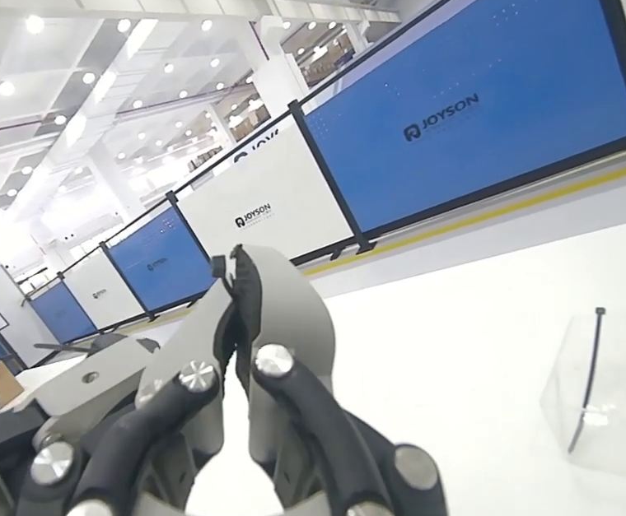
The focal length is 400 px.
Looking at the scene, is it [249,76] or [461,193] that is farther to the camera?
[249,76]

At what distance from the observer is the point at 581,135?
2.108 meters

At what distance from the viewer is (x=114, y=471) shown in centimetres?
5.8

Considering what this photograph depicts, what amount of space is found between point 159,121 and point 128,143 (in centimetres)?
63.4

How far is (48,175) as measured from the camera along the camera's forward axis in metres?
5.104

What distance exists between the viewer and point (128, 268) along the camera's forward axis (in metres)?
3.760

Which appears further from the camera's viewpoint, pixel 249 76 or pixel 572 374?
pixel 249 76

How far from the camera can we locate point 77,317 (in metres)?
4.433

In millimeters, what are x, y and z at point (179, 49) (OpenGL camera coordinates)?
(-2149, 3335, -5821)

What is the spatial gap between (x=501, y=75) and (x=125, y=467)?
2.425 meters

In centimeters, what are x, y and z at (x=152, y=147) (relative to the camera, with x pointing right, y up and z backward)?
(-263.6, 181.8, -581.5)

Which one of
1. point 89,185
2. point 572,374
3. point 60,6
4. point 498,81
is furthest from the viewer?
point 89,185

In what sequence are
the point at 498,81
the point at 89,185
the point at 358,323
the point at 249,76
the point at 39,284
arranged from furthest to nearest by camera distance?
the point at 249,76 → the point at 89,185 → the point at 39,284 → the point at 498,81 → the point at 358,323

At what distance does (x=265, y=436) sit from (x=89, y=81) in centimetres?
682.2

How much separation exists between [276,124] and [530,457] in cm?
260.8

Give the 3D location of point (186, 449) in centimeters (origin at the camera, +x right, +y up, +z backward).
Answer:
(-2.8, -4.3, -7.7)

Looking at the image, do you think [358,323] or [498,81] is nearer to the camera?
[358,323]

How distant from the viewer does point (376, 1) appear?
6.809m

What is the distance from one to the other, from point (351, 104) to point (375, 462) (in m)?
2.506

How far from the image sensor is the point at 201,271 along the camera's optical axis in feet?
11.167

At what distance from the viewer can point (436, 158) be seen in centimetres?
236.3

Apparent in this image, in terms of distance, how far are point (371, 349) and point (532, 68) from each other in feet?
6.909

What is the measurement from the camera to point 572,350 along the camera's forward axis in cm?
32.5
